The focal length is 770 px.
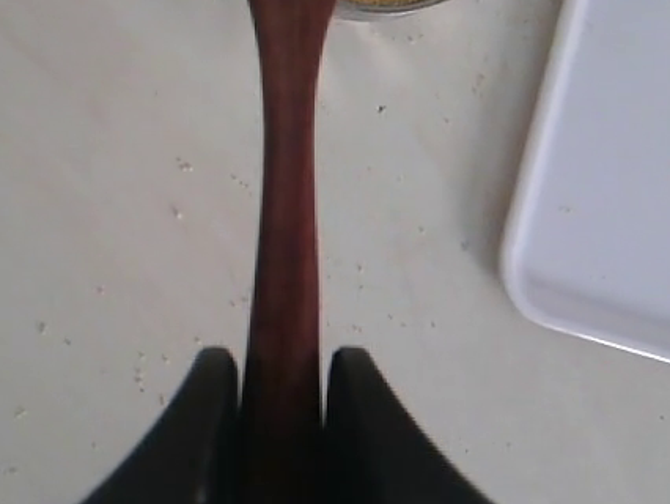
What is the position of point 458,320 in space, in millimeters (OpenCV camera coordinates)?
(58, 32, 372)

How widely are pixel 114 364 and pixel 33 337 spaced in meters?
0.03

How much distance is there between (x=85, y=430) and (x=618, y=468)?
264 millimetres

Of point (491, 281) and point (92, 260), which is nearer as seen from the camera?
point (92, 260)

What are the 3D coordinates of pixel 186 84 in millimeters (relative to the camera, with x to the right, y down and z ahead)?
(-62, -70, 317)

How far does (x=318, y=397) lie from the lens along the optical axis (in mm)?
111

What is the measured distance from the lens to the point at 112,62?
0.30 meters

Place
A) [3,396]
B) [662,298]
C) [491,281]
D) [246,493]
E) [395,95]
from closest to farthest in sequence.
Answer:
[246,493] < [3,396] < [395,95] < [491,281] < [662,298]

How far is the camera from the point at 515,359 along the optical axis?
1.262ft

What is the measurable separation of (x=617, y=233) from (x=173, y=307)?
224 mm

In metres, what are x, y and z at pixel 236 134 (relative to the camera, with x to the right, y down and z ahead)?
(-0.042, -0.050, 0.327)

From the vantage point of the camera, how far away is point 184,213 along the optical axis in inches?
12.66

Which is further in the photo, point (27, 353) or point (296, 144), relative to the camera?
point (27, 353)

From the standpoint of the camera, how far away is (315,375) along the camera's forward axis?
4.37 inches

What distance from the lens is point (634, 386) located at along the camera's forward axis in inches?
16.18

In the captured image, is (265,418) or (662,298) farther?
(662,298)

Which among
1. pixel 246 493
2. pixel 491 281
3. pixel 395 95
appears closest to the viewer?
pixel 246 493

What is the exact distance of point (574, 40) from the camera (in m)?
0.38

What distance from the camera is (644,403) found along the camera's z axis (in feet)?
1.36

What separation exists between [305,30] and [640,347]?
13.04 inches

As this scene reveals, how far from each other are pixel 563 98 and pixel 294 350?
308mm

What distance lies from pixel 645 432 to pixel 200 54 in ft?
0.96

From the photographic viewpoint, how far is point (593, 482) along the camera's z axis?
1.335ft
